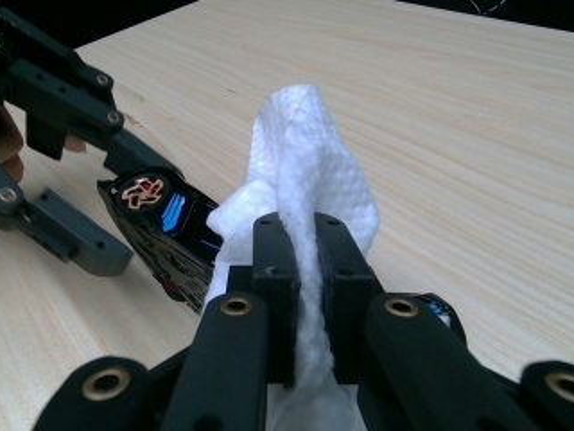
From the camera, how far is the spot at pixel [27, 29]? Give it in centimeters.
16.3 cm
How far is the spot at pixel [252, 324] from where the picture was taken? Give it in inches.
2.5 in
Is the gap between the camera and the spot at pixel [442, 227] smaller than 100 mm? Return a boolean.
False
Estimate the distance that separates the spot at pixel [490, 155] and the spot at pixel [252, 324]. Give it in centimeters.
23.9 cm
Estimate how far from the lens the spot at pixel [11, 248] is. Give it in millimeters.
215 mm
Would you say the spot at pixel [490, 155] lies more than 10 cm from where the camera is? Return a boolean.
True
